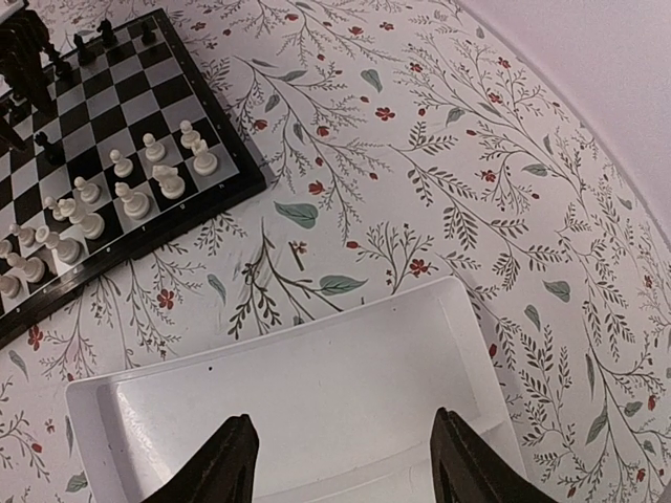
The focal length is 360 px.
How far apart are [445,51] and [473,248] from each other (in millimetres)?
235

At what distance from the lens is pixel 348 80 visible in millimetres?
312

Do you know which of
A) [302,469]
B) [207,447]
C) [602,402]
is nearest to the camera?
[207,447]

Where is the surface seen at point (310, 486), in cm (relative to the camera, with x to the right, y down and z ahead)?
(-1.7, 15.3, 19.5)

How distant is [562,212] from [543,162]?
54 mm

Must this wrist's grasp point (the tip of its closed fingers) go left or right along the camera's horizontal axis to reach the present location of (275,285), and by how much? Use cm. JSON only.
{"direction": "left", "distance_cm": 4.3}

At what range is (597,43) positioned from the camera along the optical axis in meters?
0.290

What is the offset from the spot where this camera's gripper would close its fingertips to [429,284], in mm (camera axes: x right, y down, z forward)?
(56, -30, 123)

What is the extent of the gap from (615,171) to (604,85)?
0.105 metres

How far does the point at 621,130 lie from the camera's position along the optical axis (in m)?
0.323

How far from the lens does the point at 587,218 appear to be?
29.3 centimetres

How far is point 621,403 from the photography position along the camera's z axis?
0.233m

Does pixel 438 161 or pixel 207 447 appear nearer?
pixel 207 447

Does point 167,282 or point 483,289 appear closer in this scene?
point 167,282

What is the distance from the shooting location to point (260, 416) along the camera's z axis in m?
0.208

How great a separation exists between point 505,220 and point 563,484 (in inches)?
9.14

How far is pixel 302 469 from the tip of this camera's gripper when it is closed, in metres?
0.140

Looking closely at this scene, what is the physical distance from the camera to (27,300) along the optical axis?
19.7 centimetres

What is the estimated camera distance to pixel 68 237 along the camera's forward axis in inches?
8.51

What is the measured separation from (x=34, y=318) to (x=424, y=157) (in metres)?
0.340

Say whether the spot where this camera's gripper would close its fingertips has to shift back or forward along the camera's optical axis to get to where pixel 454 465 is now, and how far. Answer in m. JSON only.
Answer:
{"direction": "back", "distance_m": 0.018}

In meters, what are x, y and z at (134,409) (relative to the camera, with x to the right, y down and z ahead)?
(-0.137, 0.108, 0.198)

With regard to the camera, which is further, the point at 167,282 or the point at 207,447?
the point at 167,282

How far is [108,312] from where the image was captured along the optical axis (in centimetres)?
21.9

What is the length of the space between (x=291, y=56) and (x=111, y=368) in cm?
31.7

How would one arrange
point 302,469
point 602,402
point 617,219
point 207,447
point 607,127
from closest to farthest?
point 207,447, point 302,469, point 602,402, point 617,219, point 607,127

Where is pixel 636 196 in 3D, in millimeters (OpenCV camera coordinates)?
(354, -62, 316)
